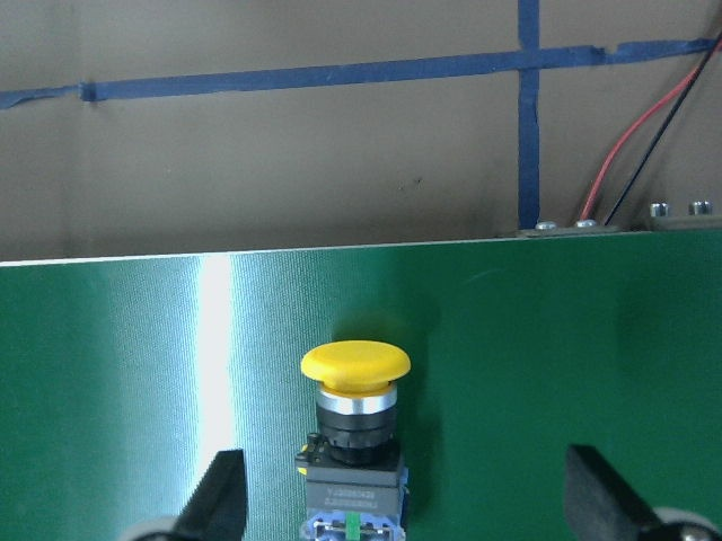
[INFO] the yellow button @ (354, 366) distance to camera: 18.4 cm
